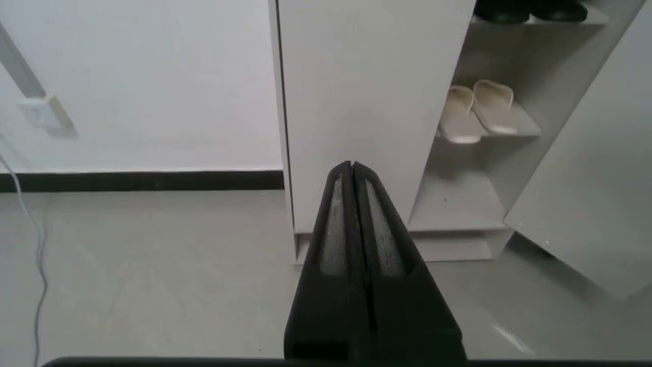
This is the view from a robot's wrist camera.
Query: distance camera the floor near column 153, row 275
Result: 80.9 cm or so.
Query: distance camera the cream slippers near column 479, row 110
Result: 67.7 cm or so.
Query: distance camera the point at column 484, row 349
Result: 72.4 cm or so.
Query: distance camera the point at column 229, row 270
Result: 82.3 cm or so.
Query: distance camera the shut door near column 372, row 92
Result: 49.2 cm or so.
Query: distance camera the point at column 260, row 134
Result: 86.8 cm or so.
